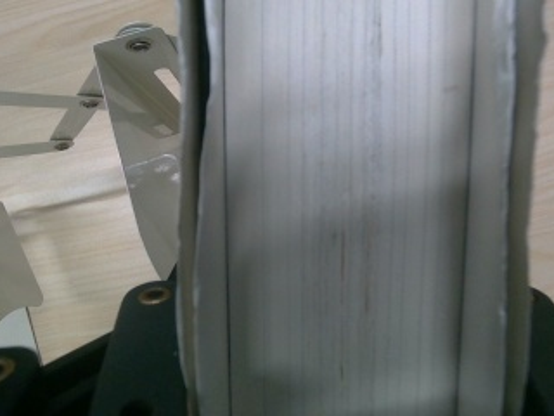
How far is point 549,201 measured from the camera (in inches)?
11.19

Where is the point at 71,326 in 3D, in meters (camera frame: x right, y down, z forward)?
(-0.150, 0.087, 0.273)

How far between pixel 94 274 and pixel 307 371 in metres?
0.255

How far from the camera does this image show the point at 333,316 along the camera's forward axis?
61mm

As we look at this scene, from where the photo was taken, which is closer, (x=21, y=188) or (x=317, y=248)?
(x=317, y=248)

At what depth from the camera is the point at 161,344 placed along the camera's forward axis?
65mm

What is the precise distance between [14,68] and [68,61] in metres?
0.040

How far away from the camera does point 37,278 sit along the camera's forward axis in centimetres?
27.5

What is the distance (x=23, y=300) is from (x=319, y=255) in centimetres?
24.4

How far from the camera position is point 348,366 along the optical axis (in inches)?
2.44

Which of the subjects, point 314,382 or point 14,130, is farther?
point 14,130

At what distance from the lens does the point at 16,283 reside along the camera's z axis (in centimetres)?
23.4

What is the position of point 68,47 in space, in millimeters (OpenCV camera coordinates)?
(-158, -121, 283)

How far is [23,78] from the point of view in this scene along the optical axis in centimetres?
28.1

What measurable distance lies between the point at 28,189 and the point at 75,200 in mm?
36

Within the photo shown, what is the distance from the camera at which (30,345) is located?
0.272m

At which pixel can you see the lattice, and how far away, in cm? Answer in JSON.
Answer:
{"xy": [6, 125], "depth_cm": 27.9}
